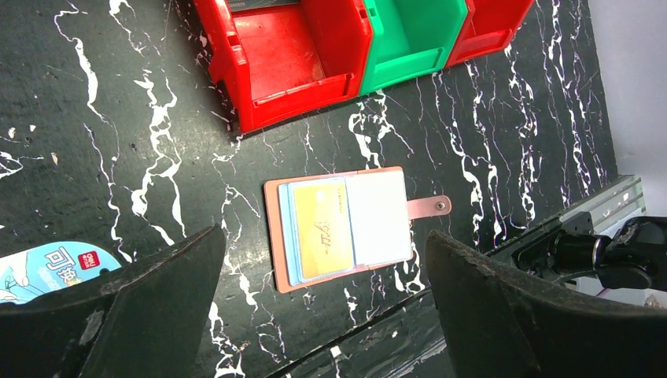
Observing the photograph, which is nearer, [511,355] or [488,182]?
[511,355]

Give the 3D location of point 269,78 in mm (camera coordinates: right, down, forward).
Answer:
(-54, -106, 316)

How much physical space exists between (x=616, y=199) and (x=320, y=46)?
0.62m

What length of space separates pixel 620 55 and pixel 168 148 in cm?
75.4

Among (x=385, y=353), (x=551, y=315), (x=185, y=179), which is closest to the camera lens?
(x=551, y=315)

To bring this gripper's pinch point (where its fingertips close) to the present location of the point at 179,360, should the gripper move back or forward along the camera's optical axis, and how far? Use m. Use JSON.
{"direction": "back", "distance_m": 0.044}

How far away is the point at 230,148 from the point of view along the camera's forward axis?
0.30m

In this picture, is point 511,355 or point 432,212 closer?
point 511,355

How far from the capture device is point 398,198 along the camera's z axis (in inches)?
14.43

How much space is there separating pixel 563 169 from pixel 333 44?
44.6 centimetres

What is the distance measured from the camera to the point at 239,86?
241 mm

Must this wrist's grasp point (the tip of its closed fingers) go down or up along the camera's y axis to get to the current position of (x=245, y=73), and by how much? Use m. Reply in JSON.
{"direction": "up", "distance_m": 0.100}

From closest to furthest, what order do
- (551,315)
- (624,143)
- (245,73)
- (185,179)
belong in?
(551,315), (245,73), (185,179), (624,143)

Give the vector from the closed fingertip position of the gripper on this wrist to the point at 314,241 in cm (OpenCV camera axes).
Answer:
(-1.0, 2.9, 17.4)

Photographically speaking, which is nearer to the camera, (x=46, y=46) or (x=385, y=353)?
(x=46, y=46)

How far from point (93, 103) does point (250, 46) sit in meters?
0.14

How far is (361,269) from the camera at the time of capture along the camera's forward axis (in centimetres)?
35.4

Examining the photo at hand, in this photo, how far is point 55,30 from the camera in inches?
9.63

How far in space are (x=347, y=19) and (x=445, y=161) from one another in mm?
216

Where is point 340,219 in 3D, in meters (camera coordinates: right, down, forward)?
(0.013, 0.027, 0.337)

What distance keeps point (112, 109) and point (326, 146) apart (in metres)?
0.19

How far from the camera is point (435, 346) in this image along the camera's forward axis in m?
0.40

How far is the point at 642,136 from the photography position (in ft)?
2.01

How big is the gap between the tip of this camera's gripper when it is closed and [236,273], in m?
0.18

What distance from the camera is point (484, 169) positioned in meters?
0.45

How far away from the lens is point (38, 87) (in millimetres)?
240

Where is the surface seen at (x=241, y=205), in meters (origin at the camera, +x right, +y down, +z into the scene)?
(-0.076, 0.012, 0.304)
